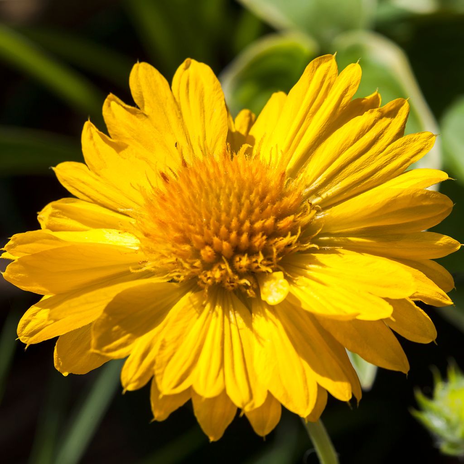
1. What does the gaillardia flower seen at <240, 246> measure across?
approx. 78 mm
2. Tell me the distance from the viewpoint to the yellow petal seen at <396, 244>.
approx. 150 mm
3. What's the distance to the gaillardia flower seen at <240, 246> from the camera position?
approx. 159 mm
